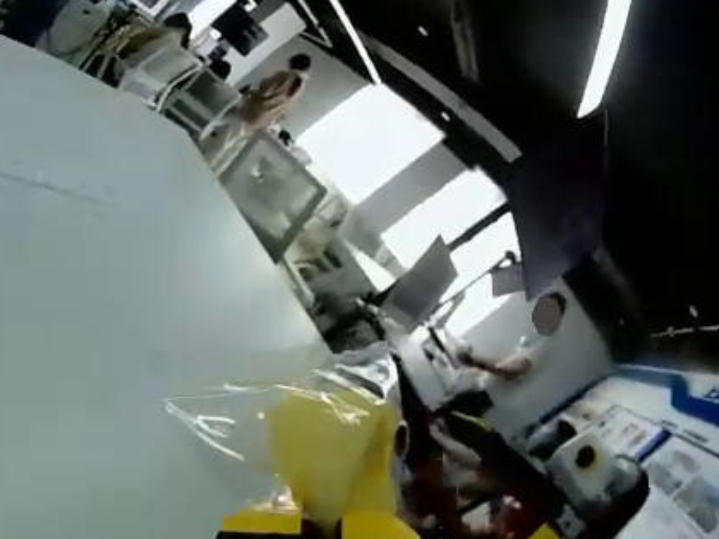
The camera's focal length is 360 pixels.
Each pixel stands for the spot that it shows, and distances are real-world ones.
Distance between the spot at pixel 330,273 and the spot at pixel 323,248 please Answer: Approximately 21.9 centimetres
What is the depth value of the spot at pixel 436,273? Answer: Approximately 93.6 centimetres
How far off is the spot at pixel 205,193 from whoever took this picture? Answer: Approximately 72.6 centimetres
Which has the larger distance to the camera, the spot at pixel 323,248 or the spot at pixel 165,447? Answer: The spot at pixel 323,248
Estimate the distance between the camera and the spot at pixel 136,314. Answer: Approximately 32.1 centimetres
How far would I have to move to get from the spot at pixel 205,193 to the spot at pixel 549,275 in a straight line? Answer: Approximately 95.6 centimetres
